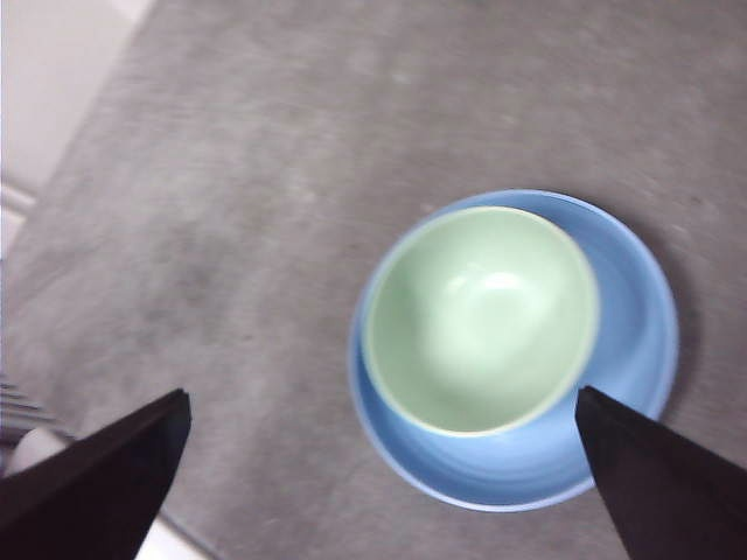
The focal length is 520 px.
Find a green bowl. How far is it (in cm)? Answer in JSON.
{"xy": [481, 312], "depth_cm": 36.5}
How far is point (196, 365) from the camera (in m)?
0.468
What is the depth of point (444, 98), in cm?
44.8
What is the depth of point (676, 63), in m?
0.361
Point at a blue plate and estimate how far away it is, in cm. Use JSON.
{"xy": [528, 467], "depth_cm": 31.1}
